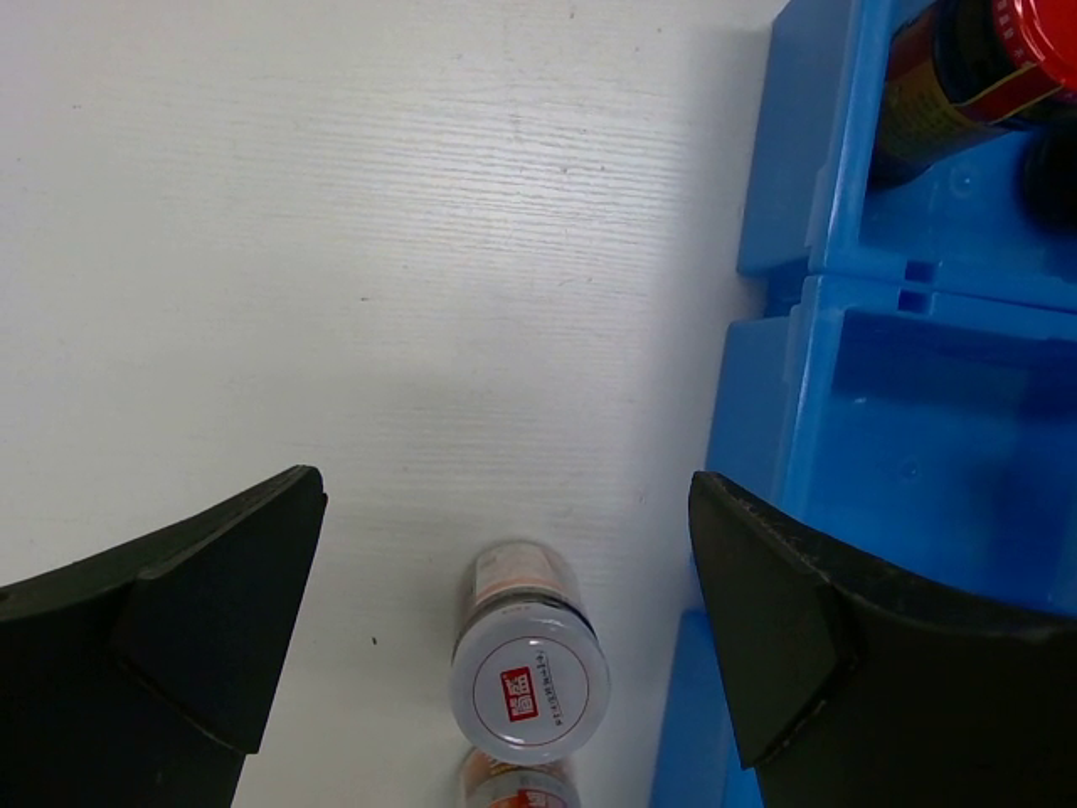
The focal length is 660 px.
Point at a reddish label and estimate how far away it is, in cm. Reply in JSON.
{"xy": [517, 685], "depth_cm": 24.7}
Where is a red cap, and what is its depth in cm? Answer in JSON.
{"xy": [1052, 51], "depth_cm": 19.6}
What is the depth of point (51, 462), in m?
0.32
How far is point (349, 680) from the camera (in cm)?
34.0
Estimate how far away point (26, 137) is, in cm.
30.4
